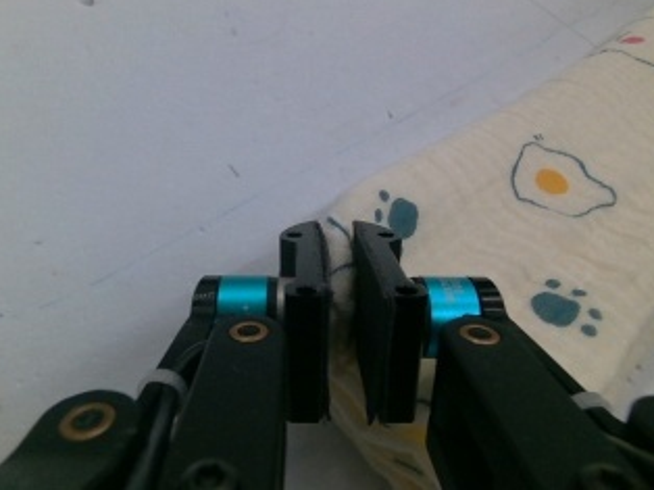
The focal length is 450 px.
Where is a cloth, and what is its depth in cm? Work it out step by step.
Location: (565, 203)
Edge pixels: (476, 125), (626, 374)
Apparent span = sqrt((626 - 476)^2 + (374 - 125)^2) = 291 px
True span ≈ 8.1 cm
Depth = focal length * true span / apparent span = 450 * 8.1 / 291 = 12.5 cm
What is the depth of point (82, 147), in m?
0.14
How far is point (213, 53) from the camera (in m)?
0.17
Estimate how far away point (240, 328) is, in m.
0.07
